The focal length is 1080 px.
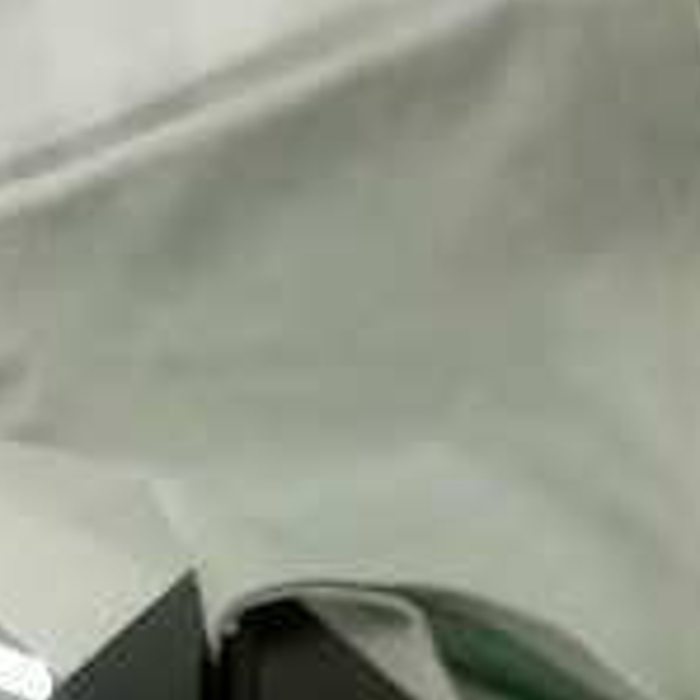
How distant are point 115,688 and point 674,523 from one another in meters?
0.146

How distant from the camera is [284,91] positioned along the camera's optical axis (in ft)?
0.967

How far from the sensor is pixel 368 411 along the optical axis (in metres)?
0.303

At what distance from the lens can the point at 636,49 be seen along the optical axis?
0.749 feet

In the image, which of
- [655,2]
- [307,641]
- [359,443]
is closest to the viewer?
[307,641]

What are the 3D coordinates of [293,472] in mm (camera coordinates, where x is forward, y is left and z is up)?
(321, 17, -37)

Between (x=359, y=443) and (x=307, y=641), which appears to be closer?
(x=307, y=641)

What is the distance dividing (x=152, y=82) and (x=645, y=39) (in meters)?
0.166

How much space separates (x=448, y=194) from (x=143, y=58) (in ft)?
0.417

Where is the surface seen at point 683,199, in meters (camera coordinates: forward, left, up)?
(0.232, -0.067, 0.031)

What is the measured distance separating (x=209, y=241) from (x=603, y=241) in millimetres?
129

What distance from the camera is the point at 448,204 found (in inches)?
10.58

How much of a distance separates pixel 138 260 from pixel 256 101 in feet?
0.257

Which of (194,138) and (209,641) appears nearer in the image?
(209,641)

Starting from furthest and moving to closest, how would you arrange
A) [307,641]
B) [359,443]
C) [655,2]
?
[359,443], [655,2], [307,641]

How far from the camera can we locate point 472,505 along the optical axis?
277 mm

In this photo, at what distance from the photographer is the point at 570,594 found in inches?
10.14

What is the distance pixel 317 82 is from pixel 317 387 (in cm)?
8.6

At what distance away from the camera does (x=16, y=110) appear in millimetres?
401

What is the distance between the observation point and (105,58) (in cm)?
35.5

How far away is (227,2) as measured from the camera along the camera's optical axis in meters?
0.308

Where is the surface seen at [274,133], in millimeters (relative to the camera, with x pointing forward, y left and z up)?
(299, 21, 60)

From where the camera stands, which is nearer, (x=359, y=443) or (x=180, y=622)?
(x=180, y=622)
